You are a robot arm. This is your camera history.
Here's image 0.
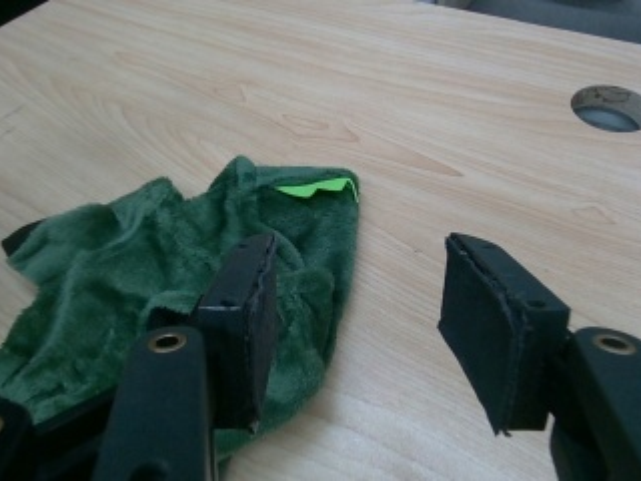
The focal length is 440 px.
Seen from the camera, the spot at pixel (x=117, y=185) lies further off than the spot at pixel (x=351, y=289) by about 6 cm.
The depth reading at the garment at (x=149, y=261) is 22 cm.
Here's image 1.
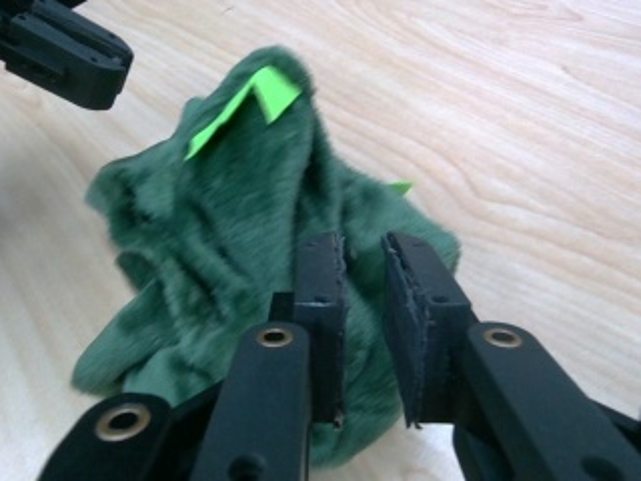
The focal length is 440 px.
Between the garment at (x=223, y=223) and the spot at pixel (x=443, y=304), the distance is 8 cm.
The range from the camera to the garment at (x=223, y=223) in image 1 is 14 cm.
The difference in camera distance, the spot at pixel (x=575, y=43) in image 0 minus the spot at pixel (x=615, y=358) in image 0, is 27 cm.
